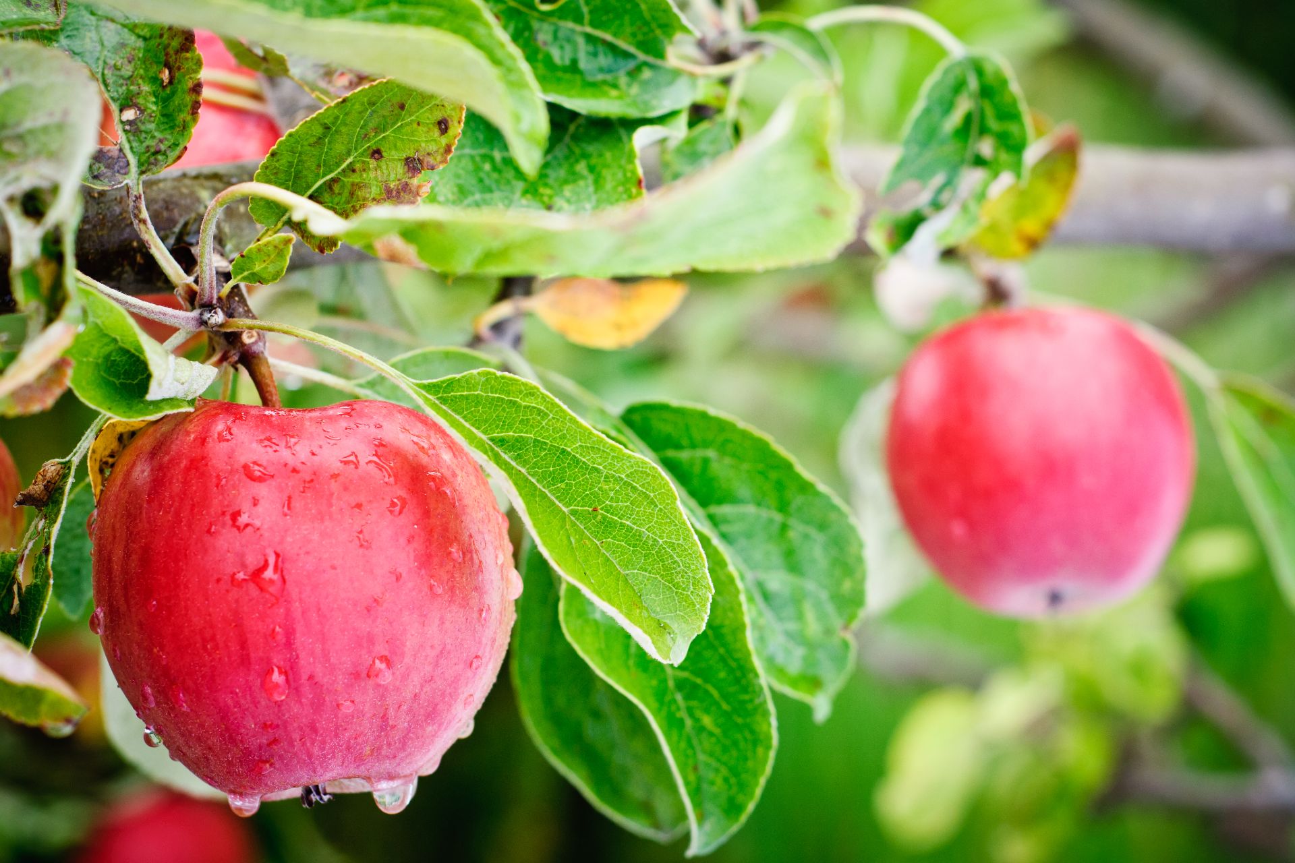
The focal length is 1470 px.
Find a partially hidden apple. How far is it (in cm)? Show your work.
Pixel: (301, 595)
Endpoints: (98, 506), (495, 677)
Size in the image = √((495 − 98)² + (677 − 506)²) = 432 px
Actual size ≈ 7.7 cm
Distance = focal length × actual size ÷ size in the image = 1470 × 7.7 ÷ 432 = 26.2 cm
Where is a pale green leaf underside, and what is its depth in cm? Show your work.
Pixel: (670, 220)
Endpoints: (347, 239), (848, 185)
Size in the image = √((848 − 347)² + (239 − 185)²) = 504 px
Actual size ≈ 7.6 cm
Distance = focal length × actual size ÷ size in the image = 1470 × 7.6 ÷ 504 = 22.2 cm
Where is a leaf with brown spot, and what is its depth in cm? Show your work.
Pixel: (361, 153)
Endpoints: (250, 207), (463, 106)
Size in the image = √((463 − 250)² + (207 − 106)²) = 236 px
Actual size ≈ 4.4 cm
Distance = focal length × actual size ÷ size in the image = 1470 × 4.4 ÷ 236 = 27.4 cm
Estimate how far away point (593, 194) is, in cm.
29.8
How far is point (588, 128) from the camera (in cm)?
30.7
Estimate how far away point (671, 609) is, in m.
0.26
